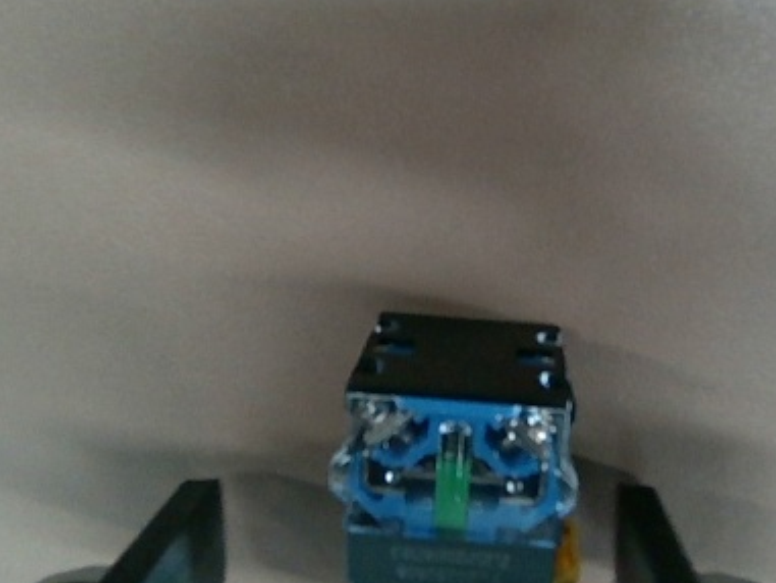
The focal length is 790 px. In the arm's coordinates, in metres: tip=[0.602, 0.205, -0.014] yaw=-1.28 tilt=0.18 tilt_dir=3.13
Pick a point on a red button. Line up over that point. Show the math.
Red button: at (455, 498)
Where the gripper would land: (425, 512)
Offset right in the image ~ 0.009 m
Offset up in the image ~ 0.032 m
Image right, in the arm's axes = (cos(yaw), sin(yaw)) = (cos(-1.28), sin(-1.28)) = (0.287, -0.958)
Image up, in the arm's axes = (-sin(yaw), cos(yaw)) = (0.958, 0.287)
Move = offset right * image right + offset up * image up = 0.009 * (0.287, -0.958) + 0.032 * (0.958, 0.287) = (0.033, 0.001) m
Goal = tip + move = (0.602, 0.205) + (0.033, 0.001) = (0.635, 0.206) m
Distance to move = sqrt(0.033**2 + 0.001**2) = 0.033 m
Lined up already (within 0.02 m)? 0.033 >= 0.02, so no
